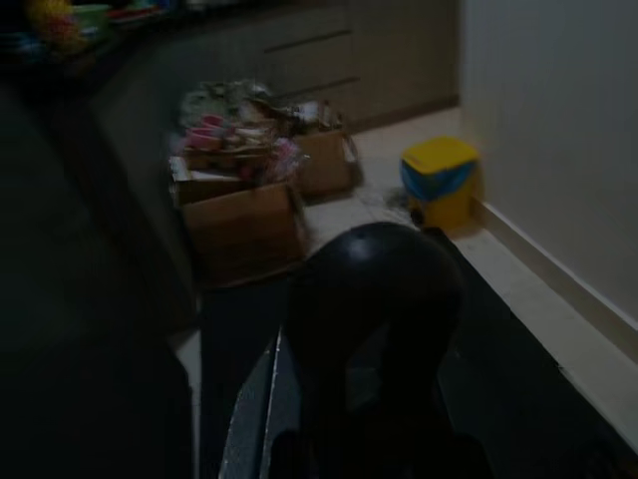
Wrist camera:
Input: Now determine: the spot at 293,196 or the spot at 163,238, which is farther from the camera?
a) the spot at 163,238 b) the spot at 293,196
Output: b
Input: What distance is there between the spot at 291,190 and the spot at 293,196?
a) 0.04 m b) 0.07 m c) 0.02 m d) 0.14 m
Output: c
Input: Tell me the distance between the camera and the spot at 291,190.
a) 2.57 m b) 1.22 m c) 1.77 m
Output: b
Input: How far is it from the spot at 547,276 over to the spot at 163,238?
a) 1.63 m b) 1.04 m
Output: b
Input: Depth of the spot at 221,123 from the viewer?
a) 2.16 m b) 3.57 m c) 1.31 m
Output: c
